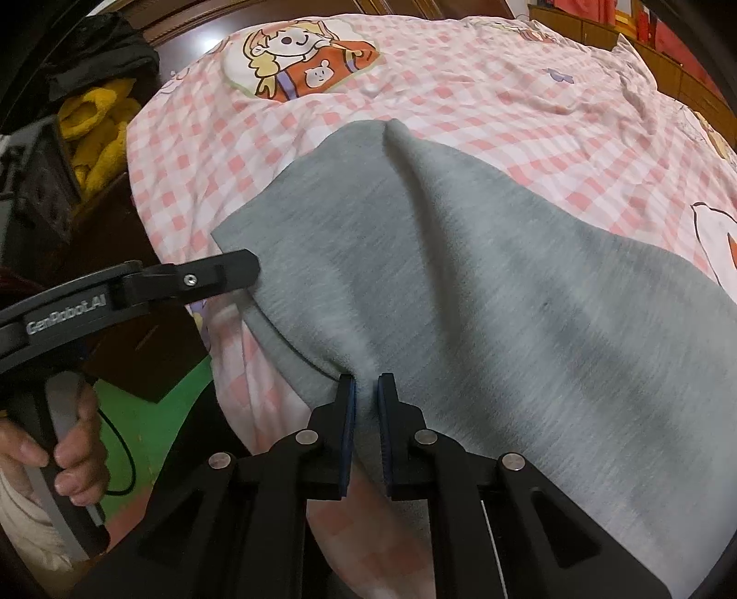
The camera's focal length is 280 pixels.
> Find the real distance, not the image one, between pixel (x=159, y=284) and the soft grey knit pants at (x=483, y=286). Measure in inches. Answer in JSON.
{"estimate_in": 4.9}
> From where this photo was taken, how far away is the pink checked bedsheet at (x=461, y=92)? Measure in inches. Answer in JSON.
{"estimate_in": 9.0}
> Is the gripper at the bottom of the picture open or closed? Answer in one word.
Closed
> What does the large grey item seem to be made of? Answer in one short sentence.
It seems to be made of soft fabric.
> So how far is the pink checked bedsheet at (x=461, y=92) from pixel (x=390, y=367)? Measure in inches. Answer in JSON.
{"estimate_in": 11.6}
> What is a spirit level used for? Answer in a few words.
Checking if a surface is level
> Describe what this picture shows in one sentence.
A black gripper pinches a piece of grey cloth lying on pink and white checked bedding with cartoon pictures, while a hand holds another black device on the left.
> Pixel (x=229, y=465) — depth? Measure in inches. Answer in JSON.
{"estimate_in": 2.5}
